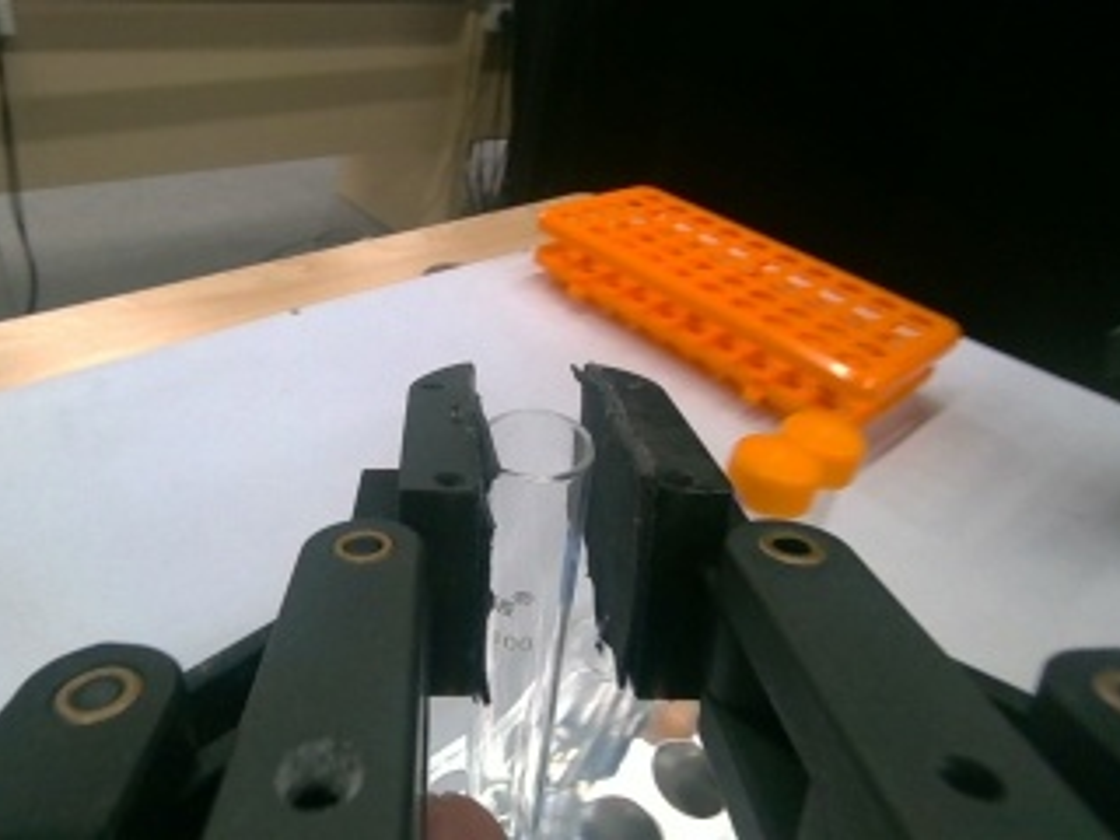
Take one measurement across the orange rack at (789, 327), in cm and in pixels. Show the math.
True span ≈ 24.1 cm
Opposite edges: (540, 222), (911, 387)
Span in pixels = √((911 − 540)² + (387 − 222)²) = 406 px
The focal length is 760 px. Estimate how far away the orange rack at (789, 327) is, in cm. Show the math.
Depth = focal length × true span ÷ span in pixels = 760 × 24.1 ÷ 406 = 45.1 cm
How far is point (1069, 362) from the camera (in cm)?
92.0
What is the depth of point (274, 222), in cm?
221.7
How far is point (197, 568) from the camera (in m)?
0.30
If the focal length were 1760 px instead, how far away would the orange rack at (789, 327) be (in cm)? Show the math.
Depth = focal length × true span ÷ span in pixels = 1760 × 24.1 ÷ 406 = 104.5 cm
